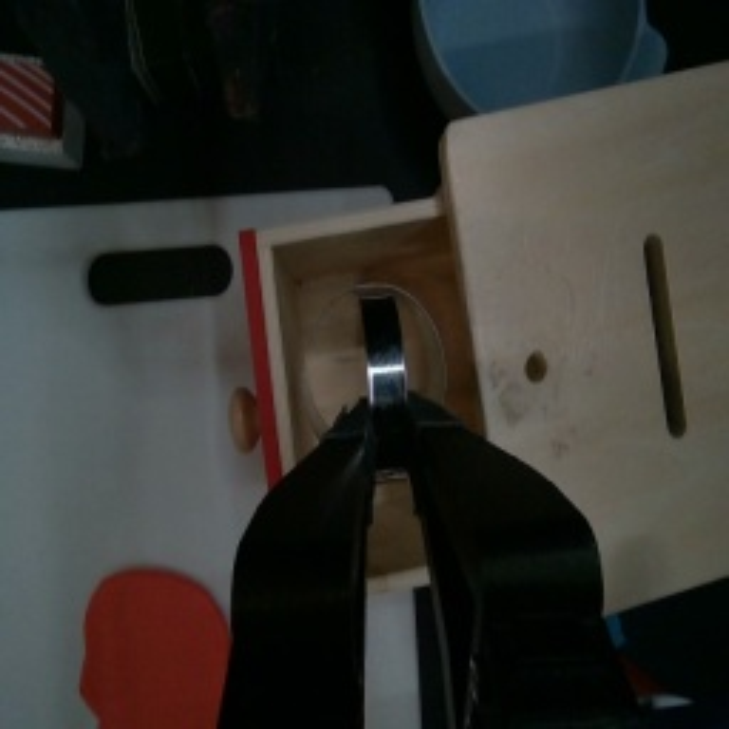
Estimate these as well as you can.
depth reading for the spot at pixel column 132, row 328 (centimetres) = 25.2
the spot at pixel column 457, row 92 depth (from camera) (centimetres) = 21.9
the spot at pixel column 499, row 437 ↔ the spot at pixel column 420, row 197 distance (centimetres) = 14.1
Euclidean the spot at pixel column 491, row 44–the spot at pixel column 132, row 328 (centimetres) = 24.8
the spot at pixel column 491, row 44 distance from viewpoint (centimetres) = 27.0
